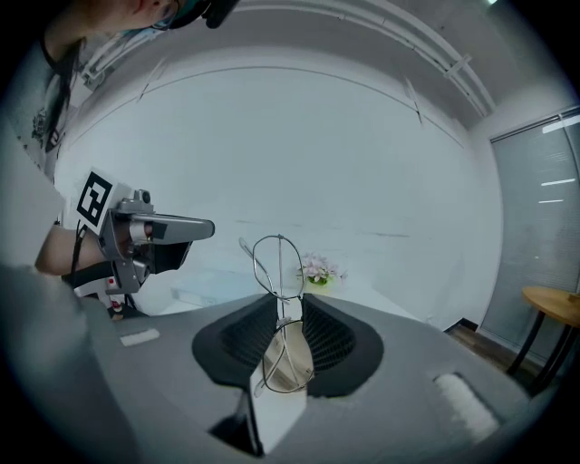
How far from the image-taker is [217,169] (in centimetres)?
61.9

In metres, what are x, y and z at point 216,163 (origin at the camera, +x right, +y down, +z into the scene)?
(-0.380, -0.343, 0.617)

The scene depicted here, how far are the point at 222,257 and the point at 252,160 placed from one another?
50.4 centimetres

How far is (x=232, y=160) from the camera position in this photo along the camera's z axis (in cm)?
62.2

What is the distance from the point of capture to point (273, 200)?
25.14 inches

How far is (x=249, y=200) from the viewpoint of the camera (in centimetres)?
63.3

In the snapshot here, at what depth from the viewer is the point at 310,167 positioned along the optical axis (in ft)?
2.110

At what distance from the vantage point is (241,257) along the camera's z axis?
2.089 ft

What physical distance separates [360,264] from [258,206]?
59.9 cm

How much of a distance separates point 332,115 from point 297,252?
798mm

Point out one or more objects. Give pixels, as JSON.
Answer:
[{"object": "glasses", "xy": [279, 267]}]

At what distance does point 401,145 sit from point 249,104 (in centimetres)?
97.7

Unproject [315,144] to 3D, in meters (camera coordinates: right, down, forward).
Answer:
(0.135, -0.446, 0.641)

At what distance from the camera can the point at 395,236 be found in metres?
0.676

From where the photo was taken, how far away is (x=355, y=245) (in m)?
0.665
